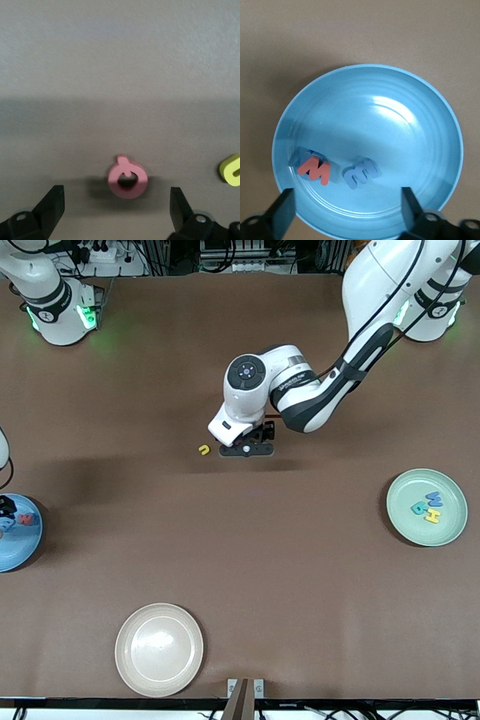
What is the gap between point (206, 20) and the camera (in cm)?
14.5

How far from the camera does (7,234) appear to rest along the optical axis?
0.334 feet

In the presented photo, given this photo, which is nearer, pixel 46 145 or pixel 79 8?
pixel 79 8

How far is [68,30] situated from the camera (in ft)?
0.488

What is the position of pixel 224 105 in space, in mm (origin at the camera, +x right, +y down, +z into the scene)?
(85, -11, 157)

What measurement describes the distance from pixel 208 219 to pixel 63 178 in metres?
0.118

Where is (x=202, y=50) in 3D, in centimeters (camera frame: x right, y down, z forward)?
(6.3, -5.3, 14.9)

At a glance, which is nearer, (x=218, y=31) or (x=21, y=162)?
(x=218, y=31)

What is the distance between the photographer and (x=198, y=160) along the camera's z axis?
166mm

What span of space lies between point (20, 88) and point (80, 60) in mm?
53

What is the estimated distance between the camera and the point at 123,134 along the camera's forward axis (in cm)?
16.3

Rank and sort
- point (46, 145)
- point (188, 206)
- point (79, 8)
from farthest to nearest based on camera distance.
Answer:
point (46, 145) > point (79, 8) > point (188, 206)

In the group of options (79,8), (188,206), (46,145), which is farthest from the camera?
(46,145)

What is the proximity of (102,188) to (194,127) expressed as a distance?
0.094 meters

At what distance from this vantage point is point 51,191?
14.0 centimetres

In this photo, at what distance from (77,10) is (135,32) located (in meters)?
0.045

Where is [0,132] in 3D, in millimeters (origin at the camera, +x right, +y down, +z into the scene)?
(-97, 10, 165)

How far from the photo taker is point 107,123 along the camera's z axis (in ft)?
0.531

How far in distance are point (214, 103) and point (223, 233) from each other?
0.312ft

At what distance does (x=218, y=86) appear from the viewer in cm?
15.4

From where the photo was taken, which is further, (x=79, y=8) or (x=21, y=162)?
(x=21, y=162)

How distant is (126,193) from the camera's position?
166 millimetres

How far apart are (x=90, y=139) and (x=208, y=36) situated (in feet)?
0.401
